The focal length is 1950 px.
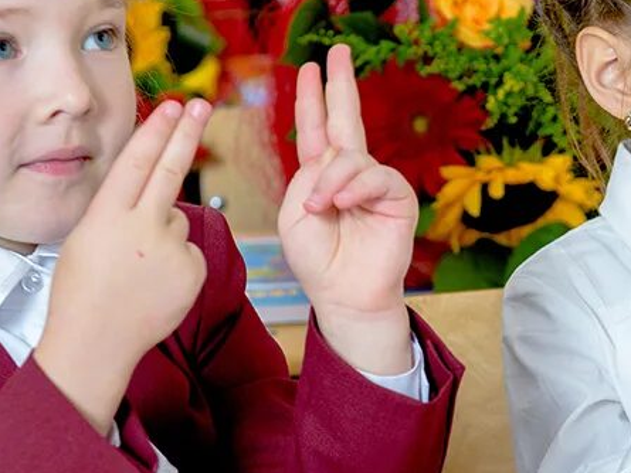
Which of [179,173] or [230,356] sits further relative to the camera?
[230,356]

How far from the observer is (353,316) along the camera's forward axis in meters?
1.17

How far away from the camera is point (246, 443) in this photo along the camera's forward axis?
138cm

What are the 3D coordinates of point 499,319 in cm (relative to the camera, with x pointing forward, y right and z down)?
(167, 16, 7)

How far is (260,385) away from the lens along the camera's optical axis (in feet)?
4.63

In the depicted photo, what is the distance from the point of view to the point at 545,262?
1.58 meters

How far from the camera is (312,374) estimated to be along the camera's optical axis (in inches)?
46.5

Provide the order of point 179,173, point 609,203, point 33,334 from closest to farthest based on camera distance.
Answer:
point 179,173 < point 33,334 < point 609,203

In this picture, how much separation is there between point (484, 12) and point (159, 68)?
1.93 feet

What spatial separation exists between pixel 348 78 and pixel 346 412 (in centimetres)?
20

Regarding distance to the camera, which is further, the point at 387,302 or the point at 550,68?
the point at 550,68

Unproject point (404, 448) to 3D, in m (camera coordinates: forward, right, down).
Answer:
(1.17, 0.05, 0.13)

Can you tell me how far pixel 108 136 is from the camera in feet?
4.12

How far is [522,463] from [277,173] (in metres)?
0.70

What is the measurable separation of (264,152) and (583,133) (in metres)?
0.52

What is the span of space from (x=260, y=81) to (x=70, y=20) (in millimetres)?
1269

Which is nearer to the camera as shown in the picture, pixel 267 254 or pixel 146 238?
pixel 146 238

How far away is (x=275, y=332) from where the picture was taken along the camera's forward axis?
203cm

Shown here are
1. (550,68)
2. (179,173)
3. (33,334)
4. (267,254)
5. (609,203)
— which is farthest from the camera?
(267,254)

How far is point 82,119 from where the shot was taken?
124cm

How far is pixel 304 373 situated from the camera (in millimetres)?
1198

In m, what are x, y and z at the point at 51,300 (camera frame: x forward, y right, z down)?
(1.11, -0.15, 0.04)

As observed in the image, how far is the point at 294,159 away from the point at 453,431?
1.69 ft
